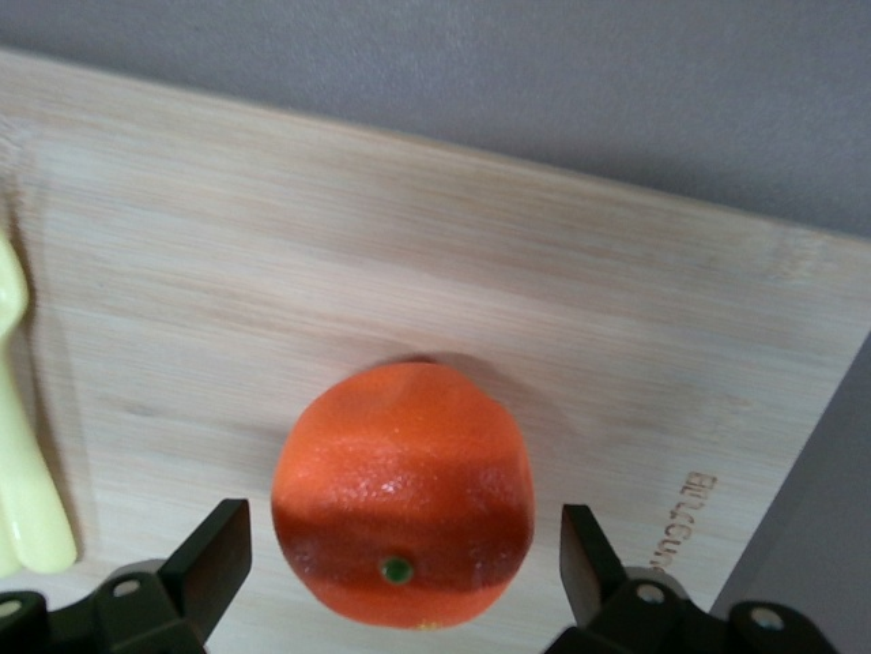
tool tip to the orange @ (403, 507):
4.2 centimetres
